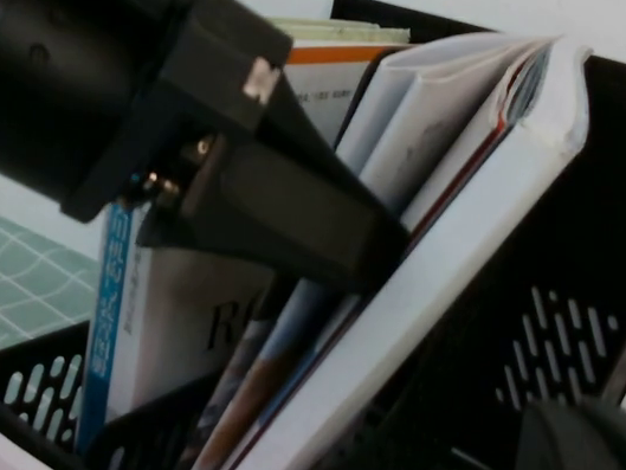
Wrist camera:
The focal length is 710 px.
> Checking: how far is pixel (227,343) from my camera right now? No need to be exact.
Approximately 372 mm
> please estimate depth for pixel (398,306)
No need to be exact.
Approximately 223 mm
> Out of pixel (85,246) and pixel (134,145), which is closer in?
Pixel (134,145)
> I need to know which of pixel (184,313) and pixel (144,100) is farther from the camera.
Pixel (184,313)
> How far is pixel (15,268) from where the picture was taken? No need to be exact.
Approximately 697 mm
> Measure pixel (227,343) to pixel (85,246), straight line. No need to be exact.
Approximately 412 mm
